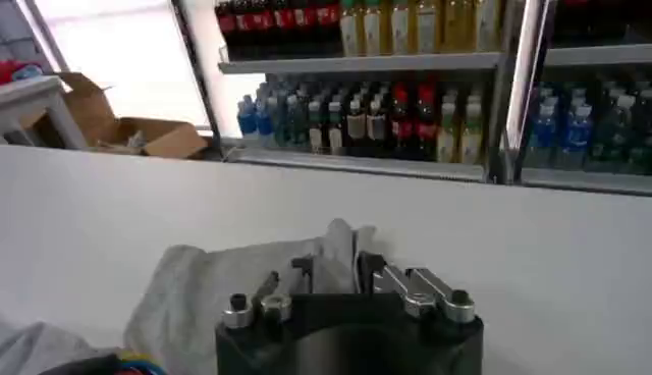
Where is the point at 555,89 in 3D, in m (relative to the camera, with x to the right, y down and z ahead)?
(0.576, -0.267, 0.853)

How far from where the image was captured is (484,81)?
0.93 meters

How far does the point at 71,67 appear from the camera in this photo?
236.0 cm

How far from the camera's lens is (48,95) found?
1016 mm

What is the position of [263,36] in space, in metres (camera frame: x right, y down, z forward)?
(-0.200, -0.473, 1.009)

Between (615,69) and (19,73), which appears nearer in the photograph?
(615,69)

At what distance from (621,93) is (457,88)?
1.221 ft

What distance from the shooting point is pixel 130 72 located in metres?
2.22

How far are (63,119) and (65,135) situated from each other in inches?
1.94

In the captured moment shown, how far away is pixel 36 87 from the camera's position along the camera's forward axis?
0.98m

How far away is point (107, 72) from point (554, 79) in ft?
8.56

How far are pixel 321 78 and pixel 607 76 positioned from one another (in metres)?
0.77

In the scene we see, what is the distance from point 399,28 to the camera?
2.789 feet

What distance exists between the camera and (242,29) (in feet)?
3.33

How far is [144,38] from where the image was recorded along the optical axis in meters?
2.01

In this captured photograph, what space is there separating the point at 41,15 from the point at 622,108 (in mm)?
3091

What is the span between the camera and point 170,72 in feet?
6.91

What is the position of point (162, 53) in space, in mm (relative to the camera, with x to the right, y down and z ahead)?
(-1021, -855, 2040)

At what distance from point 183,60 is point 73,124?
3.545 feet
